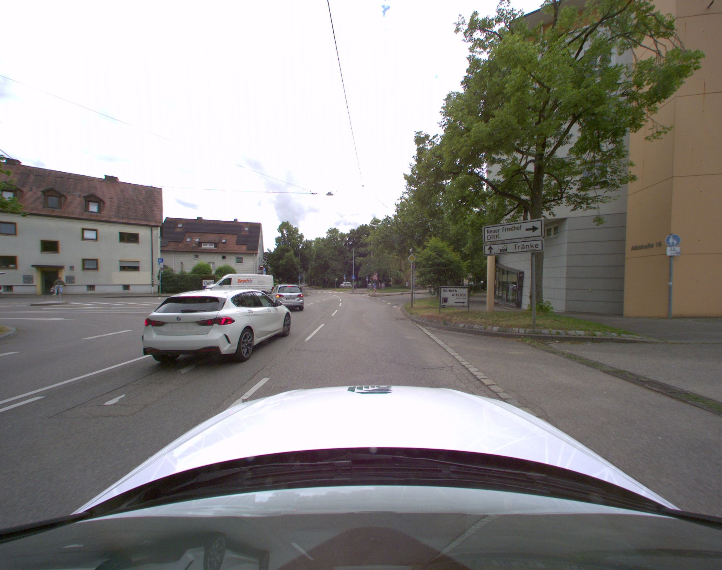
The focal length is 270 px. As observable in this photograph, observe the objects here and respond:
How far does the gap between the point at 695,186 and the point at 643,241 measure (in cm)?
220

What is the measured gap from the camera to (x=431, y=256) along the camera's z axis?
14.2 m

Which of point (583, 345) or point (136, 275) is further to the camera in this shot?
point (136, 275)

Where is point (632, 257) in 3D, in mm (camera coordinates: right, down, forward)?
(11154, -1067, 11328)

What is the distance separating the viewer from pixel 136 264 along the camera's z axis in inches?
1068

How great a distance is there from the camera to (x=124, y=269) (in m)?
26.7

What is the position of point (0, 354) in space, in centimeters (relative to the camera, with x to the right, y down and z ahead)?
(-842, 163, 622)

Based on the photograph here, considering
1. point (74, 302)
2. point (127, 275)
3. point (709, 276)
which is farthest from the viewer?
point (127, 275)

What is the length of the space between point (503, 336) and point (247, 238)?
45.1 meters

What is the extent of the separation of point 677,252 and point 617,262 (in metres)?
3.96

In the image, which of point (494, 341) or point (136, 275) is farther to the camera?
point (136, 275)

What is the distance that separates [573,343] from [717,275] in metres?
8.05

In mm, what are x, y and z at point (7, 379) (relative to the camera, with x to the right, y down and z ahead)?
(-6044, 1598, 4556)

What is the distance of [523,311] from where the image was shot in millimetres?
9704

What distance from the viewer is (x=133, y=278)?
27005mm

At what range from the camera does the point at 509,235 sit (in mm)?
7549

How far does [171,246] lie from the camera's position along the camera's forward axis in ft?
134

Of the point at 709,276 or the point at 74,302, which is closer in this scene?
the point at 709,276

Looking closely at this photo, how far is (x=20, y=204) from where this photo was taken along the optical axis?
1026 cm

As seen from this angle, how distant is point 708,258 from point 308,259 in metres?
47.5

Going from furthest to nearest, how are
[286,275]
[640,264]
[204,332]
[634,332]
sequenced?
[286,275] > [640,264] > [634,332] > [204,332]

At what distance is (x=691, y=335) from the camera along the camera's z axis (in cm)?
635

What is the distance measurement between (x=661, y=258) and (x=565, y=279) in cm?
430
